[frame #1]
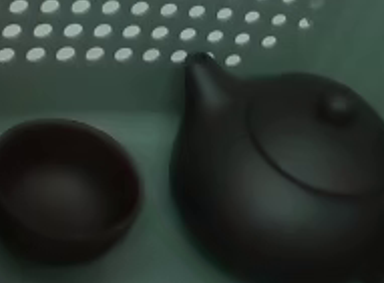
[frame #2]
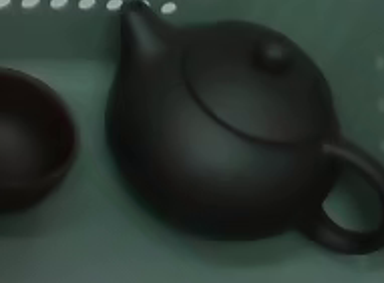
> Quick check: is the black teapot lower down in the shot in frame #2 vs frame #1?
No.
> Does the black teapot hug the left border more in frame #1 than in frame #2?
No.
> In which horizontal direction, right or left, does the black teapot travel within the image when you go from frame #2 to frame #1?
Right.
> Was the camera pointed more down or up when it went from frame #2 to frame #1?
Up.
